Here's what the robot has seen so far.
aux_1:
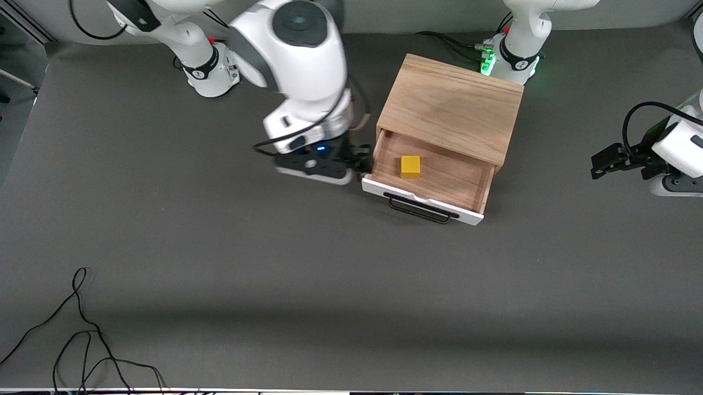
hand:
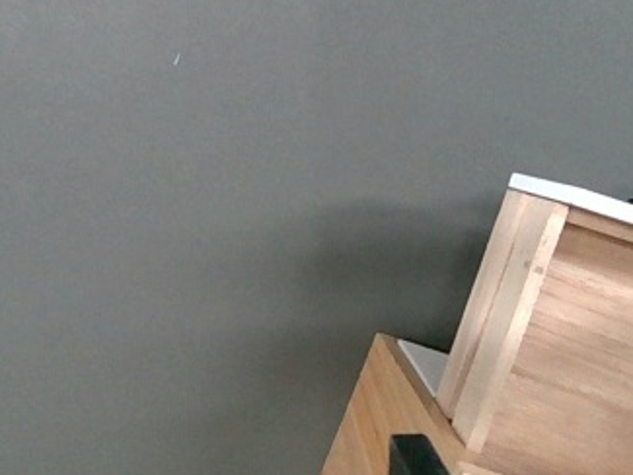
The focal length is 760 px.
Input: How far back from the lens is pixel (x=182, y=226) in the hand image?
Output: Roughly 555 mm
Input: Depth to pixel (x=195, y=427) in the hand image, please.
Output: Roughly 591 mm
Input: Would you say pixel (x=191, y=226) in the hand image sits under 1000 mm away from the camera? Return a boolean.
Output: True
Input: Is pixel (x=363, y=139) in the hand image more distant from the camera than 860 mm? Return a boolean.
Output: False
